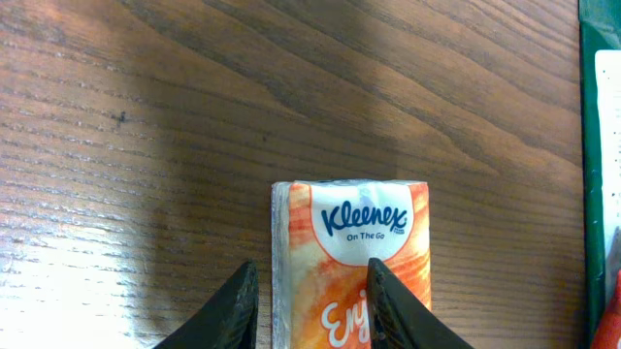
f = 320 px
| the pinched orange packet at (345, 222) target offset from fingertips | 0.01 m to the right, 0.02 m up and 0.01 m forward |
